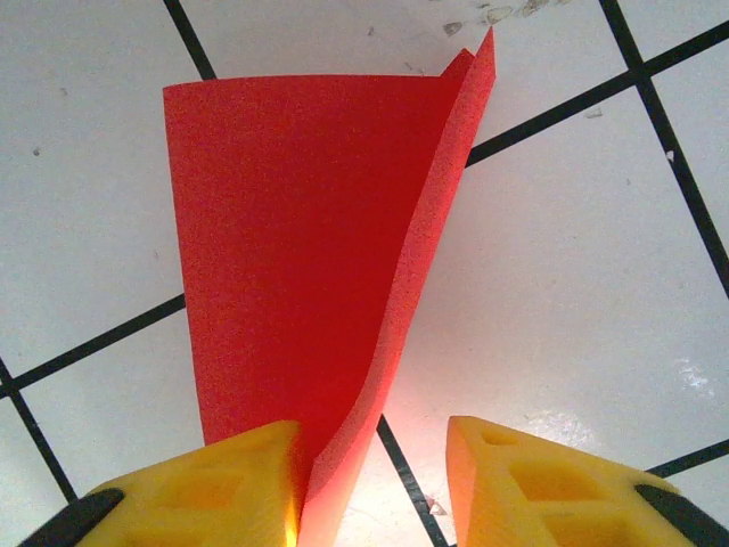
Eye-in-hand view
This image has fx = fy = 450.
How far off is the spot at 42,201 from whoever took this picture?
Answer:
130 millimeters
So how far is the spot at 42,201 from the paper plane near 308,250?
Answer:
81 millimeters
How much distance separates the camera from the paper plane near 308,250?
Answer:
121 millimeters
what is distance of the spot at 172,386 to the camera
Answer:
133 millimeters
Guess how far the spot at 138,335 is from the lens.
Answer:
132 millimeters
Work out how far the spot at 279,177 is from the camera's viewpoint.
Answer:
120 millimeters
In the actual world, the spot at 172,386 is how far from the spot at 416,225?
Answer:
86 millimeters
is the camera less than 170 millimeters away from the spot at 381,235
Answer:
Yes
